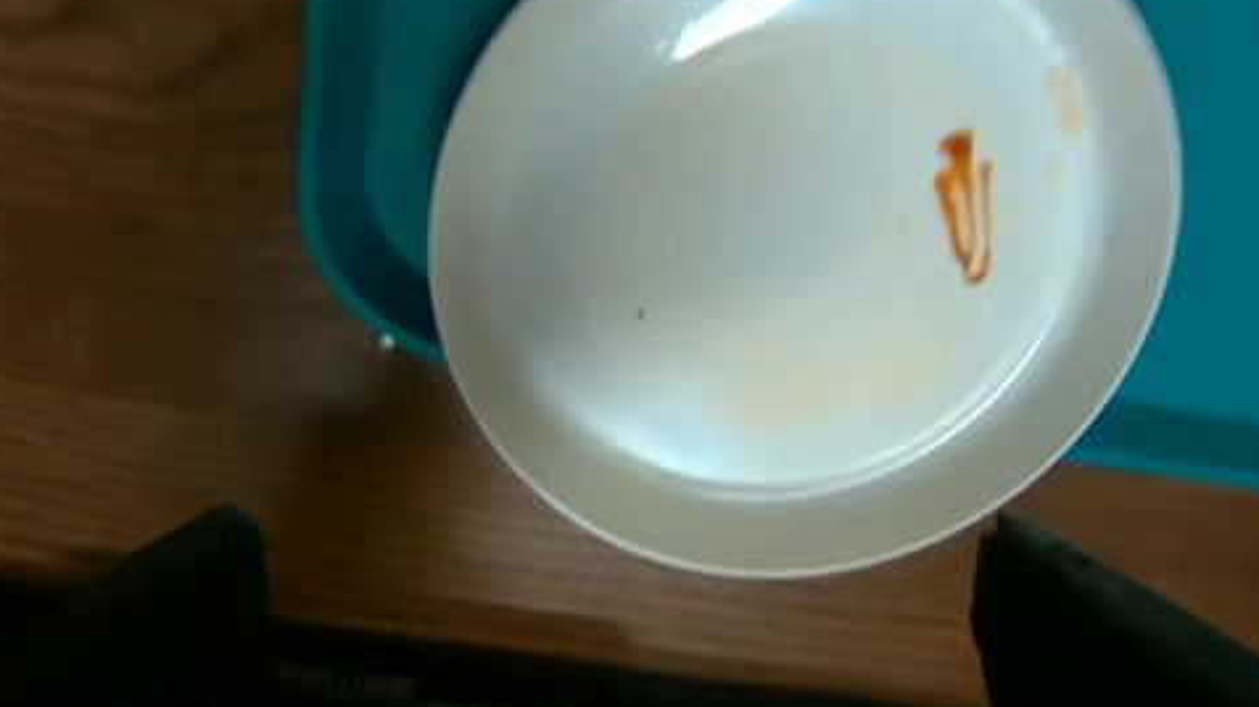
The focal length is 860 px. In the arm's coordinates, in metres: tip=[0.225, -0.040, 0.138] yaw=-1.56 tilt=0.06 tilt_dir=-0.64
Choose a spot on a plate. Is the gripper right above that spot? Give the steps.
Plate: pixel (808, 201)
Going straight down, the gripper lands at: (599, 163)
Error right in the image ≈ 0.057 m
Error up in the image ≈ -0.012 m
Image right, in the arm's axes = (cos(yaw), sin(yaw)) = (cos(-1.56), sin(-1.56)) = (0.011, -1.000)
Image up, in the arm's axes = (-sin(yaw), cos(yaw)) = (1.000, 0.011)
Move = error right × image right + error up × image up = 0.057 × (0.011, -1.000) + (-0.012) × (1.000, 0.011) = (-0.011, -0.057) m
Target = tip + move = (0.225, -0.040) + (-0.011, -0.057) = (0.214, -0.097) m
Length of the move = √((-0.011)² + (-0.057)²) = 0.058 m
Lined up (within 0.02 m)? 0.058 ≥ 0.02, so no
